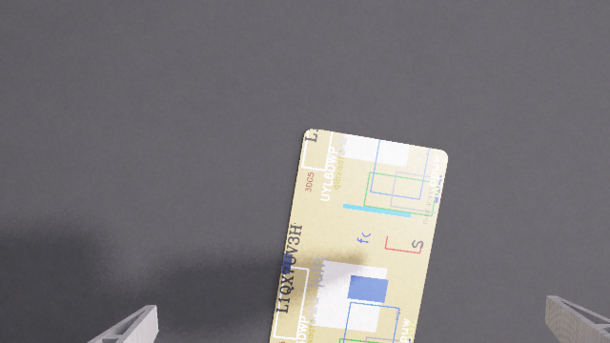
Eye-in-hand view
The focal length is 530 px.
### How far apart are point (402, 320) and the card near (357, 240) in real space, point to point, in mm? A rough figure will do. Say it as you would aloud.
Thirty-six millimetres

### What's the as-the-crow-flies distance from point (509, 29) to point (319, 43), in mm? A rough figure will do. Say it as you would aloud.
Seventy millimetres

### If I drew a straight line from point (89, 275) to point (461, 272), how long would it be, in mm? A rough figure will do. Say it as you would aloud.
One hundred thirty-five millimetres

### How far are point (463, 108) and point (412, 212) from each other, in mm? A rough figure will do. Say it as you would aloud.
Forty-three millimetres

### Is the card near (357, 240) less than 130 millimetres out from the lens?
Nope

